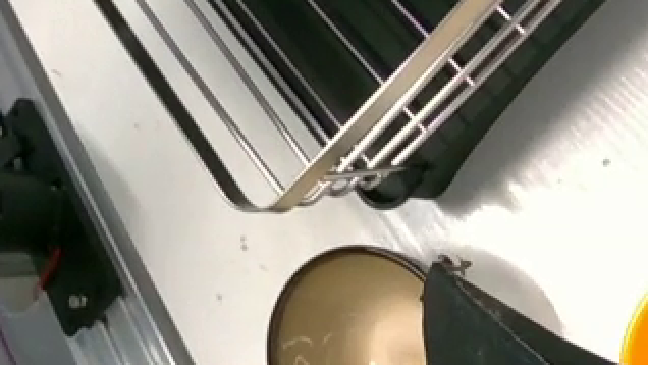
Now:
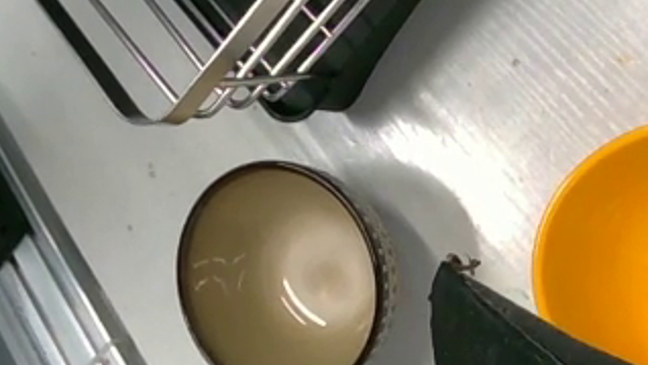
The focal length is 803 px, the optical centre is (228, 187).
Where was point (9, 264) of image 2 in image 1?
[100, 322]
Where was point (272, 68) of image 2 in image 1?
[370, 161]
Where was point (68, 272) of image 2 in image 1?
[157, 335]
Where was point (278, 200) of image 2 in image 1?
[366, 283]
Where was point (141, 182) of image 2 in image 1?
[233, 254]
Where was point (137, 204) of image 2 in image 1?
[228, 275]
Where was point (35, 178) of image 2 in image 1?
[131, 243]
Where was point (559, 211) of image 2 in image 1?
out of view
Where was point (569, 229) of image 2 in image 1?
out of view
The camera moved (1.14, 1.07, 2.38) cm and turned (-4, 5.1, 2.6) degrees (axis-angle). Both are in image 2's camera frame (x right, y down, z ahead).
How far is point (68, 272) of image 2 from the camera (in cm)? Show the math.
Same point in image 1: (157, 335)
Lens distortion: small
Corrected for the turn = (157, 335) rotated by (4, -5.1, -2.6) degrees = (91, 284)
Disparity in x = 91 - 68 = 23 px
Pixels from centre = 91 - 228 = -137 px
Depth = (focal length * move right - pixels from centre * move ahead) / disparity = (803 * 1.14 - (-137) * 2.38) / 23 = (915.42 - (-326.06)) / 23 = 1241.48 / 23 = 54.0 cm
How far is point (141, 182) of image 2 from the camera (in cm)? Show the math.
Same point in image 1: (233, 254)
Lens distortion: small
Corrected for the turn = (233, 254) rotated by (4, -5.1, -2.6) degrees = (163, 199)
Disparity in x = 163 - 141 = 22 px
Pixels from centre = 163 - 228 = -65 px
Depth = (focal length * move right - pixels from centre * move ahead) / disparity = (803 * 1.14 - (-65) * 2.38) / 22 = (915.42 - (-154.7)) / 22 = 1070.12 / 22 = 48.6 cm
